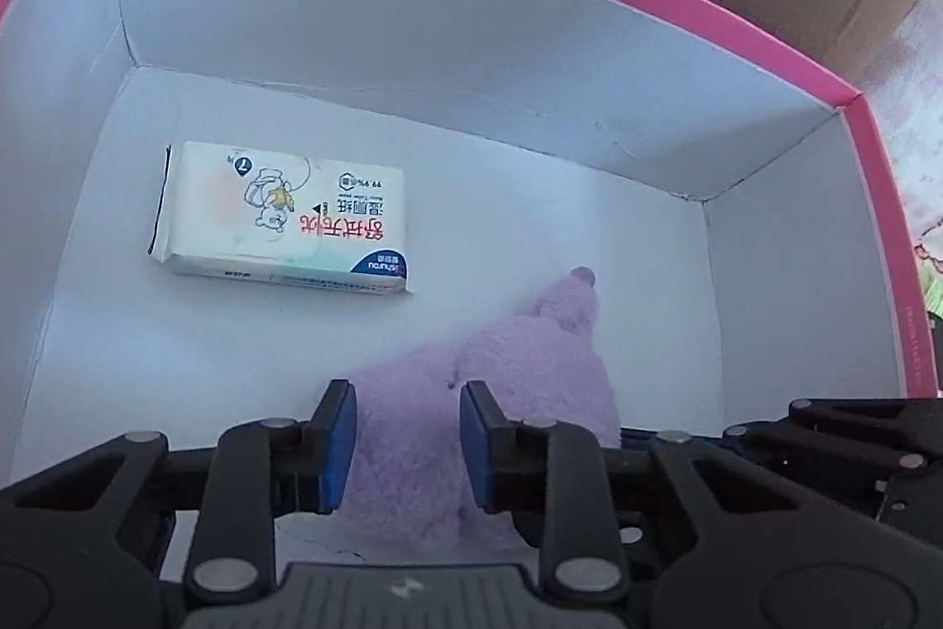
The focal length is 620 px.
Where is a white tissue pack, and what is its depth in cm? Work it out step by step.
Location: (238, 213)
Endpoints: (160, 204), (404, 231)
Span in the image = sqrt((404 - 160)^2 + (231 - 204)^2) = 245 px
Actual span ≈ 8.0 cm
Depth = focal length * actual span / span in the image = 620 * 8.0 / 245 = 20.2 cm
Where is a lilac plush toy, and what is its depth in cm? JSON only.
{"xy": [408, 490], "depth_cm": 16.8}
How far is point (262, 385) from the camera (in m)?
0.193
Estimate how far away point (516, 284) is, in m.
0.235
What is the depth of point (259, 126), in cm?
22.8
